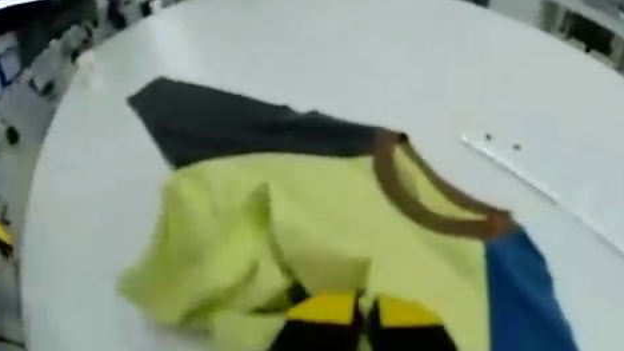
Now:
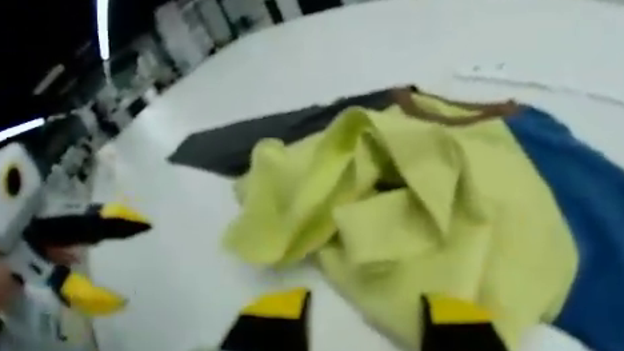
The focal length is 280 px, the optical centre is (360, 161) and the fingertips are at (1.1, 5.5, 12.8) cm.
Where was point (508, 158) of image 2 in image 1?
[472, 300]
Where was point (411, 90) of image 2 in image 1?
[399, 139]
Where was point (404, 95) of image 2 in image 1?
[388, 145]
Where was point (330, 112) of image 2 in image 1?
[294, 130]
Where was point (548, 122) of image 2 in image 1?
[534, 264]
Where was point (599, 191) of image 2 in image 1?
out of view
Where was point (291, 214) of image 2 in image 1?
[195, 278]
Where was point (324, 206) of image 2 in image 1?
[225, 293]
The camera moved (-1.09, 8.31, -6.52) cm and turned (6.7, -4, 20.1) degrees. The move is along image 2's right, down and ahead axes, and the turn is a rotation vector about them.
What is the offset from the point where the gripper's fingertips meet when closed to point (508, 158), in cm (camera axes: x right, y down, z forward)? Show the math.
Same point in image 1: (472, 300)
Lens distortion: too large to triangulate
Depth by eye ~ 20.9 cm
Right of the camera ~ 12.3 cm
Down from the camera ~ -0.3 cm
From the fingertips = (right, down, depth) - fingertips = (12.3, -0.3, 20.9) - (1.1, 5.5, 12.8) = (11.2, -5.8, 8.1) cm
If I closed now, would that point be between the fingertips? no
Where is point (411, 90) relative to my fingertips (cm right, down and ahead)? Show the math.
Same point in image 1: (399, 139)
Lens distortion: small
Without the rotation = (399, 139) rotated by (-6.7, 4, -20.1) degrees = (414, 156)
Disparity in y = 156 - 90 = 66 px
Pixels from centre = 156 - 161 = -5 px
Depth = (focal length * move down - pixels from centre * move ahead) / disparity = (280 * 8.31 - (-5) * (-6.52)) / 66 = (2326.8 - 32.6) / 66 = 2294.2 / 66 = 34.8 cm
Right of the camera ~ 6.6 cm
Down from the camera ~ -9.2 cm
From the fingertips = (right, down, depth) - fingertips = (6.6, -9.2, 34.8) - (1.1, 5.5, 12.8) = (5.5, -14.7, 22.0) cm
If I closed now, would that point be between the fingertips? no
